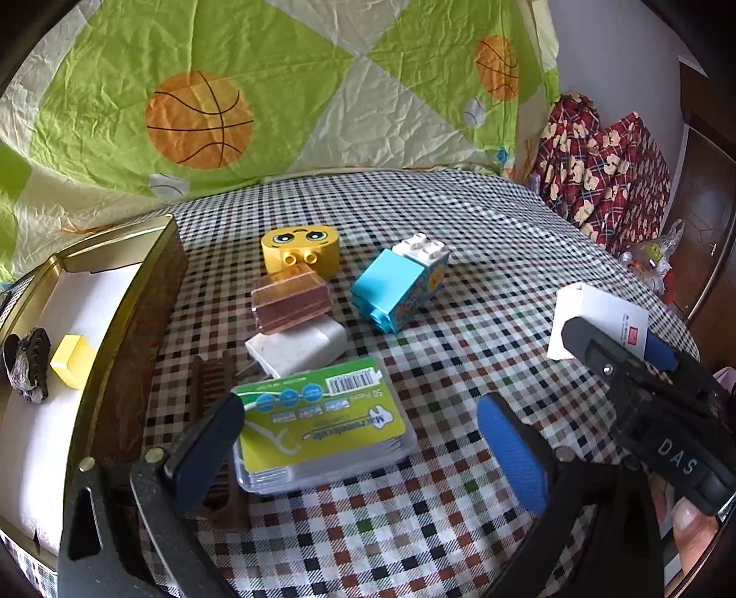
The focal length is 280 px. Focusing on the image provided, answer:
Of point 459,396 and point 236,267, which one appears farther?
point 236,267

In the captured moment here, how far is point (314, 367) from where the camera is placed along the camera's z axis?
0.491 feet

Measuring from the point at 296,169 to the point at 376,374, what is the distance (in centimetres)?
38.2

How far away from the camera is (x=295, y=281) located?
159 mm

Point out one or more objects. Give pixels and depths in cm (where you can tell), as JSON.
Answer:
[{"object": "gold-rimmed tin", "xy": [152, 285], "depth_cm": 16.0}, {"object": "dark figurine", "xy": [28, 364]}, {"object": "pink clear case", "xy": [292, 304]}, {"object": "brown comb", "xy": [216, 391]}, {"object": "yellow face brick", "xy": [301, 249], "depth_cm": 20.4}, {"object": "green label", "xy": [322, 428], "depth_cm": 11.0}]

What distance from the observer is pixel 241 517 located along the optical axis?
3.55 inches

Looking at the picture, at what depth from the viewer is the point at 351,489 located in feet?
0.368

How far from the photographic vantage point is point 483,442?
0.424 feet

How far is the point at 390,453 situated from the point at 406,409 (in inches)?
1.40

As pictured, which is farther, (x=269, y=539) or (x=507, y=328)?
(x=507, y=328)

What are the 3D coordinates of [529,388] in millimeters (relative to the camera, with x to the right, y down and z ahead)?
(110, 48, 154)

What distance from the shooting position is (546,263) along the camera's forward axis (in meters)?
0.274

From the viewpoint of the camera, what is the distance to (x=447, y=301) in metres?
0.213

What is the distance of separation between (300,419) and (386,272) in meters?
0.102

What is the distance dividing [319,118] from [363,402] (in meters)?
0.403

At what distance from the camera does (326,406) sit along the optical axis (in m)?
0.117

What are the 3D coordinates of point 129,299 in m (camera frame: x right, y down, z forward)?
(-0.140, -0.009, 0.128)

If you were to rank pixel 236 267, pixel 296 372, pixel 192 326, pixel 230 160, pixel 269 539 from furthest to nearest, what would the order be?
pixel 230 160, pixel 236 267, pixel 192 326, pixel 296 372, pixel 269 539
